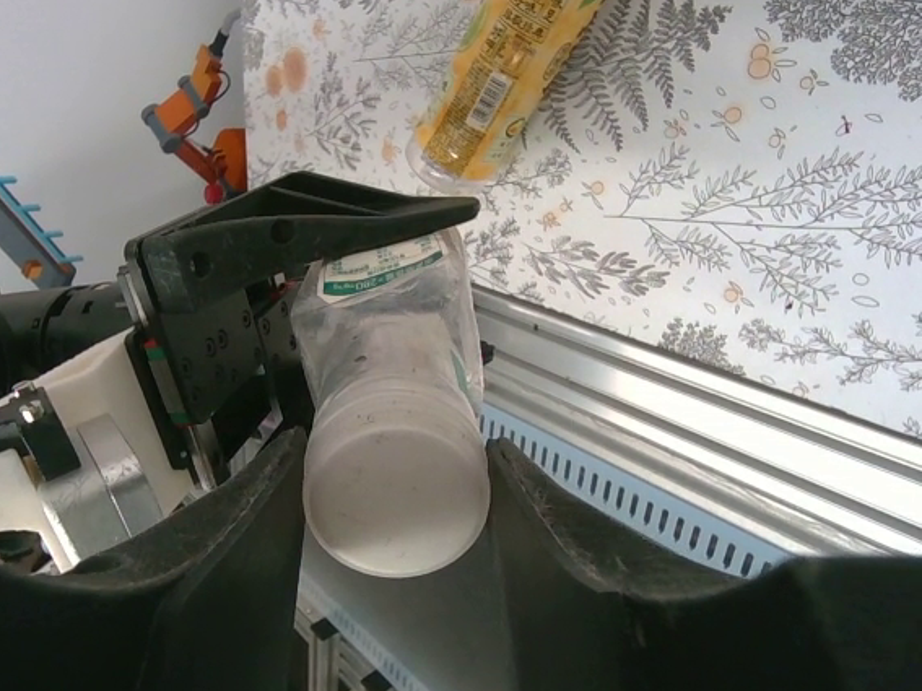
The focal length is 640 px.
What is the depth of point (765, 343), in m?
0.353
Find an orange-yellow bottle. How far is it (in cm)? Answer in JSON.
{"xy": [529, 21], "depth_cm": 35.3}
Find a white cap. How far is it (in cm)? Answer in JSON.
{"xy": [395, 465], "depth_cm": 12.7}
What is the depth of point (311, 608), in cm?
87.8
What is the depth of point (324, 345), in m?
0.186
